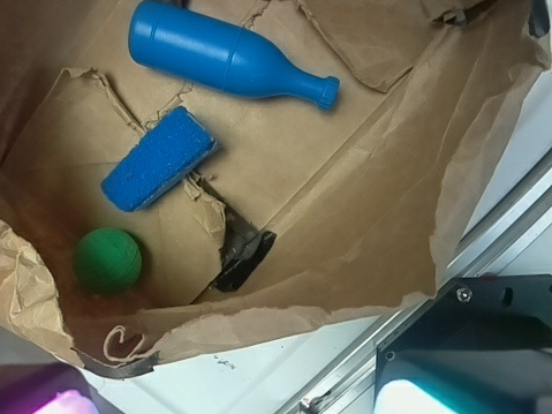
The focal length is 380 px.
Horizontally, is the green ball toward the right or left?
left

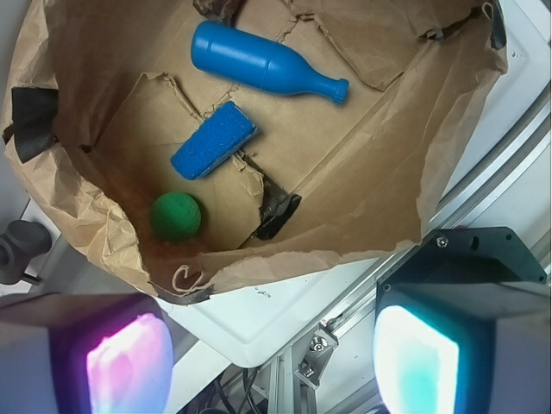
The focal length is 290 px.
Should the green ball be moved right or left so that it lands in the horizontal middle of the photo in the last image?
right

